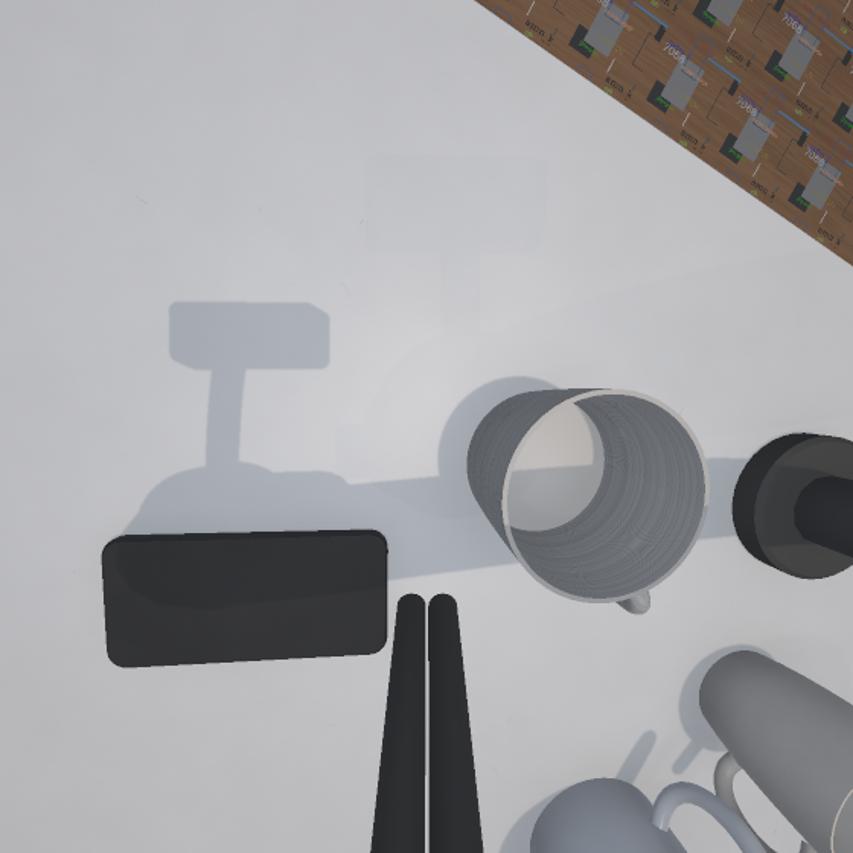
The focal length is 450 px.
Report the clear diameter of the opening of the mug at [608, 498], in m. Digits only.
0.09
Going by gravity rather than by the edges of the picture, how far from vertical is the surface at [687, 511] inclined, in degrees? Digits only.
0
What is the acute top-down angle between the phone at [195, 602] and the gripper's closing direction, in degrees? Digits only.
1
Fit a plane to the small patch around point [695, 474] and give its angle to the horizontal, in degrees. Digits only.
89
